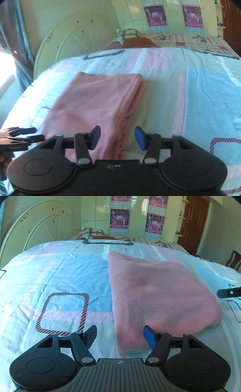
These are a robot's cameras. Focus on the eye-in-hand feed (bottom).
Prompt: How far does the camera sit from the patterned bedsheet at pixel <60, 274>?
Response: 0.282 m

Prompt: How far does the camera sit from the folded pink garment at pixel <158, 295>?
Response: 0.201 m

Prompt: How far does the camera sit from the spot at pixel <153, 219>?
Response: 1.852 m

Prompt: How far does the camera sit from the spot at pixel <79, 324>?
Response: 0.187 m

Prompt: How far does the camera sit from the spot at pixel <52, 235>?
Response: 0.931 m

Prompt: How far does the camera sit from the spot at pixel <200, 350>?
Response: 0.061 m

